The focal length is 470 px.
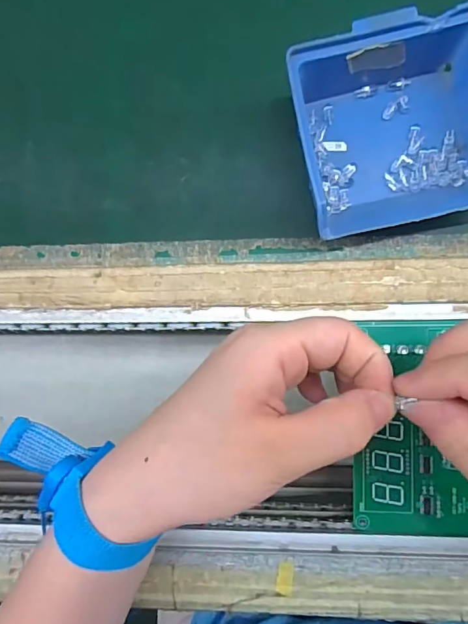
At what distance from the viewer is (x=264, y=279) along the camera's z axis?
11.09 inches

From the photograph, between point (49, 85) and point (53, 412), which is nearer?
point (49, 85)

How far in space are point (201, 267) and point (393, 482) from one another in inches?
6.78

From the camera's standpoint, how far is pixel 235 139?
29.0 cm

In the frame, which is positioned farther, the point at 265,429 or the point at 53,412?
the point at 53,412

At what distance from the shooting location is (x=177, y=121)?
292mm

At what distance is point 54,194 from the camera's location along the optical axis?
29.9 cm

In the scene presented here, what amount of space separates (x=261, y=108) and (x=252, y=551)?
265mm

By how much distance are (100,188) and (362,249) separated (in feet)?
0.534

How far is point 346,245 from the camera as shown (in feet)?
0.907

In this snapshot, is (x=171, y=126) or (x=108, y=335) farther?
(x=108, y=335)

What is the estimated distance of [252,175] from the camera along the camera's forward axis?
0.942ft

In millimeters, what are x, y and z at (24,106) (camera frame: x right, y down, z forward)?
(-132, -128, 306)

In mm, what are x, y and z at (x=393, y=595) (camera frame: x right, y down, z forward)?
(91, 164, 262)

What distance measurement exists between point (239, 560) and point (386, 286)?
0.183 m

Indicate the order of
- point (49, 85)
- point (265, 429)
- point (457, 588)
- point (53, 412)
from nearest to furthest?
1. point (265, 429)
2. point (457, 588)
3. point (49, 85)
4. point (53, 412)

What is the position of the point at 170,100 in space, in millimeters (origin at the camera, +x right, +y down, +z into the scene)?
(-39, -126, 293)

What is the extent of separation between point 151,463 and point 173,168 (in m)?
0.186

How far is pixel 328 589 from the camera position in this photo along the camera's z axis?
0.265 metres

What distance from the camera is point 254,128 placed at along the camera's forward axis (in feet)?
0.955

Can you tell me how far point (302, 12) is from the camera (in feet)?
0.975

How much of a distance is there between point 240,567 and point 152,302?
0.167 m

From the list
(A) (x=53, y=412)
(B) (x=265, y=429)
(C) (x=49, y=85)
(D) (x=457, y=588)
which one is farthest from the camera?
(A) (x=53, y=412)
